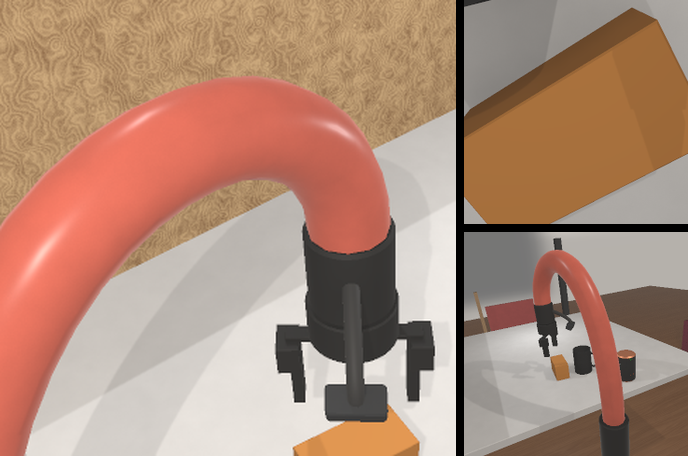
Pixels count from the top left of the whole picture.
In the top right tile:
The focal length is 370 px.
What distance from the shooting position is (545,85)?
15.4 centimetres

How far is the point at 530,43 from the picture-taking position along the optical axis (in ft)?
0.692

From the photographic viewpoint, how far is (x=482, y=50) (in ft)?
0.695

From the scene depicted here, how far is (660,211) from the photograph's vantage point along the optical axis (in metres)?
0.247

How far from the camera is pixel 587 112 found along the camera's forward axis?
0.152 m
